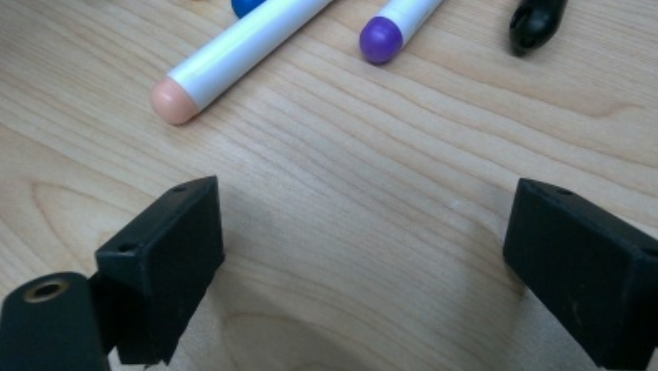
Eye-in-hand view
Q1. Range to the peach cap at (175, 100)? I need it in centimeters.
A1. 11 cm.

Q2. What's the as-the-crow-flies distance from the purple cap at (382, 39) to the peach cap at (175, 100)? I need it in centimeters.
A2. 7 cm.

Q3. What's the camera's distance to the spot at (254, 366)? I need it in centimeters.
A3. 9 cm.

